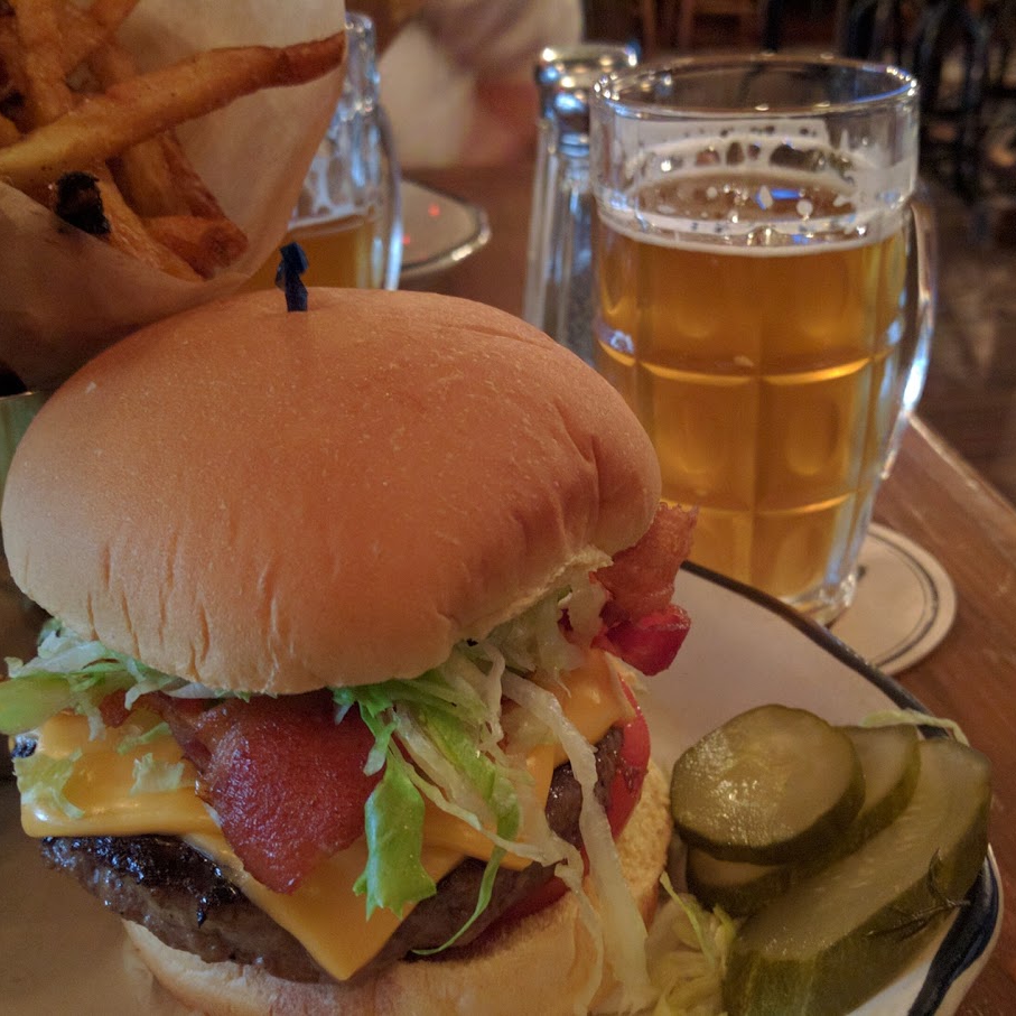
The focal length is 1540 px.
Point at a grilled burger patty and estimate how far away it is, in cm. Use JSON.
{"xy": [258, 938], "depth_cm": 27.1}
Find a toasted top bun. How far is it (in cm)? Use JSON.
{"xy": [319, 487], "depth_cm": 25.3}
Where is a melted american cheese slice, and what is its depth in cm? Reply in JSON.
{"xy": [332, 878], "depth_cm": 26.9}
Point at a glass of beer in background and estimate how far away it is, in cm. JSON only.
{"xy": [764, 296], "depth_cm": 37.0}
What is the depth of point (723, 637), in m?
0.361
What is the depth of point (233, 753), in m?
0.265
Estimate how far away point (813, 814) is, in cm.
28.3
